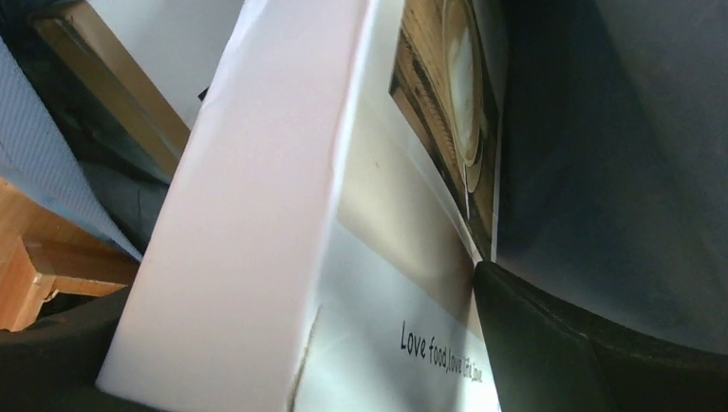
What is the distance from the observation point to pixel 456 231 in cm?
12.8

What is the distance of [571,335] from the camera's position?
0.262 ft

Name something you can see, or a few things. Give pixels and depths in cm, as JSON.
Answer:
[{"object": "white book", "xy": [263, 216], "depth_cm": 7.2}]

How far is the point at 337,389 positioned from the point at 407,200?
0.146 feet

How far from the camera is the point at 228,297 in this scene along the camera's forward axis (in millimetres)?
67

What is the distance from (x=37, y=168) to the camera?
13.9 cm

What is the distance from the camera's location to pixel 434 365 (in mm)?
108

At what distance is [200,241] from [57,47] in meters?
0.112

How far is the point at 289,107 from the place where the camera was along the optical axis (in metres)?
0.079

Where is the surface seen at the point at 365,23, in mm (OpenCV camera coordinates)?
(0, -37, 83)

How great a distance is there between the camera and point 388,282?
0.287 ft

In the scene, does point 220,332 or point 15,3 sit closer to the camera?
point 220,332

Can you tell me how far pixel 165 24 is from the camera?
14.6cm

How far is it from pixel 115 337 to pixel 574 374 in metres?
0.084

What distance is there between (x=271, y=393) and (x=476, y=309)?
3.89 inches

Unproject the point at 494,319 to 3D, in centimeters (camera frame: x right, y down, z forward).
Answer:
(3.9, 3.4, 12.4)

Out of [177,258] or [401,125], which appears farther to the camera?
[401,125]
